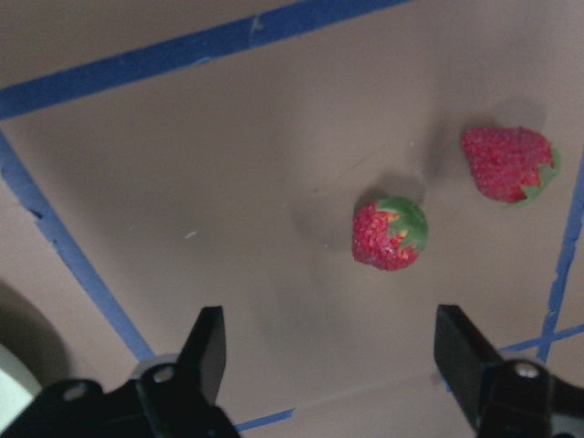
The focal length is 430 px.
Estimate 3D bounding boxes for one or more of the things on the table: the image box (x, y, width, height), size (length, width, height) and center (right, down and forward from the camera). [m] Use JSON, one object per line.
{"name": "red strawberry", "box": [462, 128, 98, 75], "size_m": [0.030, 0.024, 0.028], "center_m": [0.088, -0.025, 0.172]}
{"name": "red strawberry", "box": [352, 197, 76, 74], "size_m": [0.031, 0.025, 0.028], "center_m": [0.040, 0.002, 0.183]}

